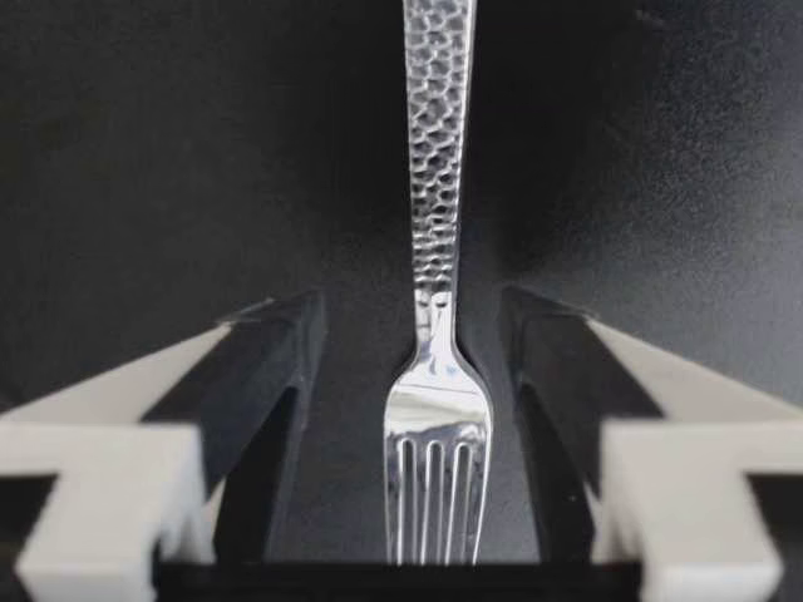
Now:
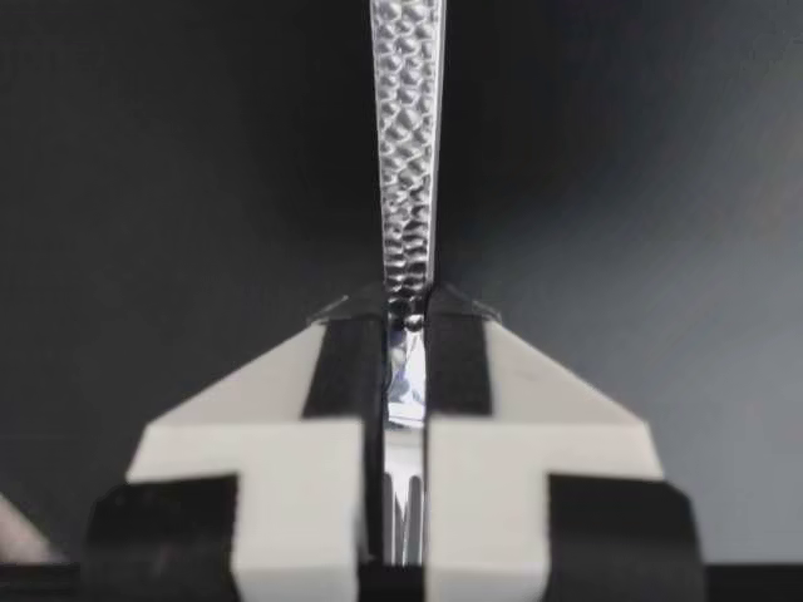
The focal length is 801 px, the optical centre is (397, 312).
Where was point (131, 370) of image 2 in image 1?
[125, 278]
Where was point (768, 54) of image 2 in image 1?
out of view
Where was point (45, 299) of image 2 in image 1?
[16, 202]
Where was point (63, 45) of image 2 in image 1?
out of view
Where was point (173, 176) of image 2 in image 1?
[122, 33]
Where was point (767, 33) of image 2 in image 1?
out of view
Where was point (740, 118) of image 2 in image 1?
out of view
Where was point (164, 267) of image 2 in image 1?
[137, 152]
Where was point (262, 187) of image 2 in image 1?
[230, 35]
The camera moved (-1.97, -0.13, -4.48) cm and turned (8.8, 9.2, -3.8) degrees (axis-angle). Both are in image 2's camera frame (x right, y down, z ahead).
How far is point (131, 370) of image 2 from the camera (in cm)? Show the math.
Match in image 1: (125, 278)
Lens distortion: small
With the camera's turn undone = (125, 278) rotated by (-8.8, -9.2, 3.8) degrees = (-31, 380)
Parallax in x = -31 − 131 = -162 px
Pixels from centre = -31 − 397 = -428 px
Depth = (focal length × move right − pixels from centre × move ahead) / parallax = (801 × (-1.97) − (-428) × (-4.48)) / (-162) = (-1577.97 − 1917.44) / (-162) = -3495.41 / (-162) = 21.6 cm
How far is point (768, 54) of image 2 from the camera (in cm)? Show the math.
Match in image 1: out of view, so can't triangulate
Estimated depth ≈ 16.3 cm
